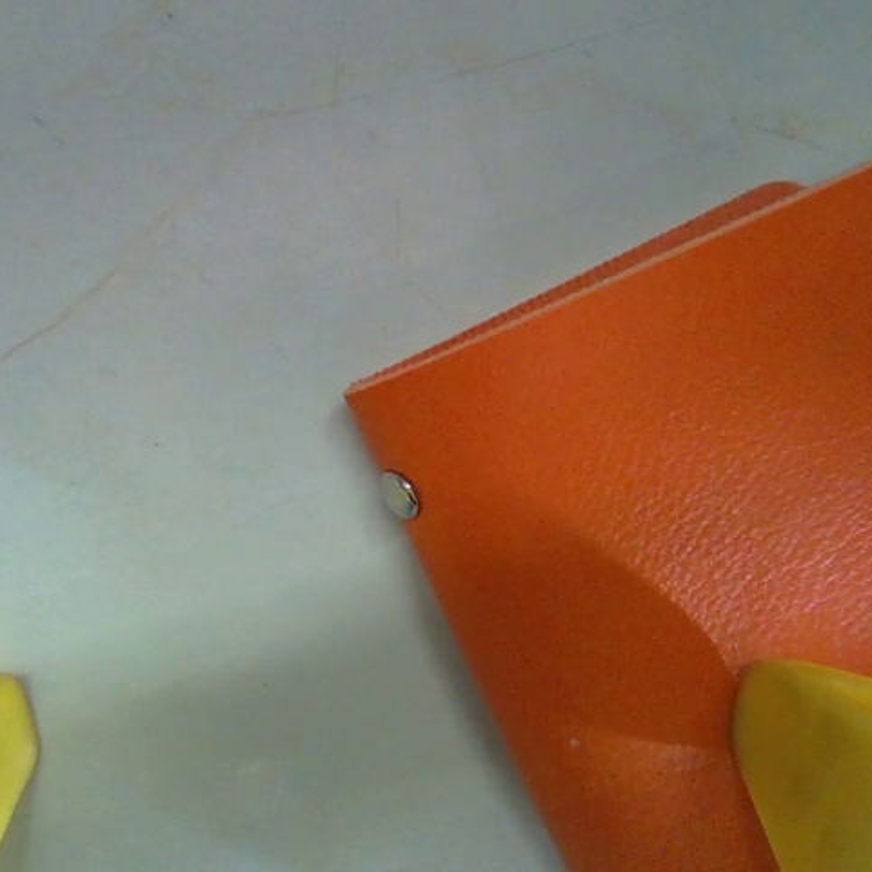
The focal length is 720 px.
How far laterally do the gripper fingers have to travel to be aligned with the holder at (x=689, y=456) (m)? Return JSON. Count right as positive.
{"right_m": 0.036}
